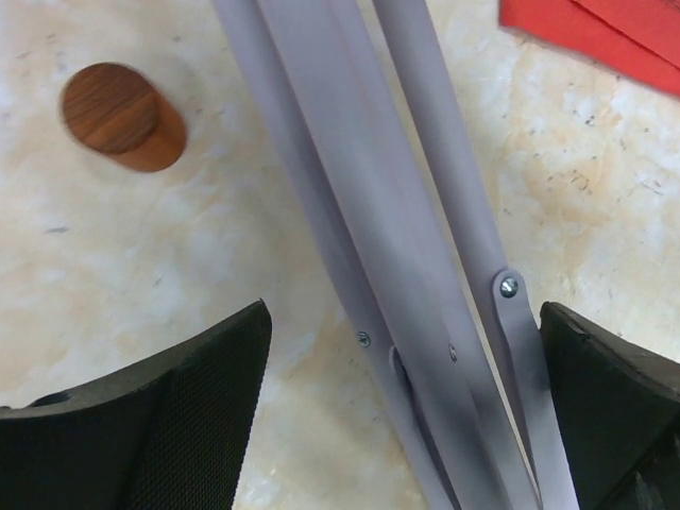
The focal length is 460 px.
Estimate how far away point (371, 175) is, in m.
0.094
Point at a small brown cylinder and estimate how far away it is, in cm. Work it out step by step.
Location: (123, 121)
Edge pixels: (94, 150), (153, 87)
Size in pixels = sqrt((153 - 94)^2 + (150 - 87)^2) = 86 px
Actual size: about 2.7 cm
Distance from the camera = focal length * actual size / size in pixels = 460 * 2.7 / 86 = 14.4 cm
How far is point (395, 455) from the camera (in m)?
0.181
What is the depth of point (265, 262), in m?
0.176
